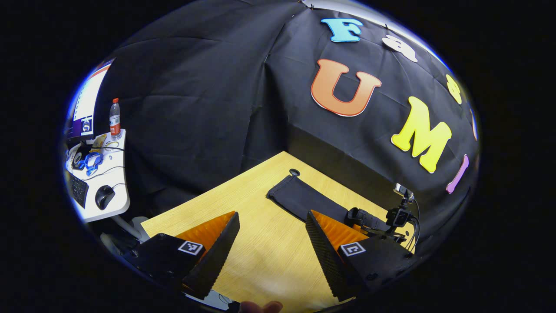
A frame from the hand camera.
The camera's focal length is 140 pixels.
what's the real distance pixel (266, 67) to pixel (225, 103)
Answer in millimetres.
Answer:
Around 332 millimetres, point to point.
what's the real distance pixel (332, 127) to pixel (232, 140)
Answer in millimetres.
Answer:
Around 540 millimetres, point to point.
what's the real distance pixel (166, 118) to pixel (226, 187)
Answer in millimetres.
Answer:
Around 464 millimetres, point to point.
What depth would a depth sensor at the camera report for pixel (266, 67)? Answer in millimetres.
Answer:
That's 617 millimetres.
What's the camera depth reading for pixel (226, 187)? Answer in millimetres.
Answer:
Estimated at 411 millimetres.
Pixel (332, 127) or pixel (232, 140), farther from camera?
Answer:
pixel (232, 140)
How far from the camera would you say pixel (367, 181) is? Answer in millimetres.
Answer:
That's 590 millimetres.
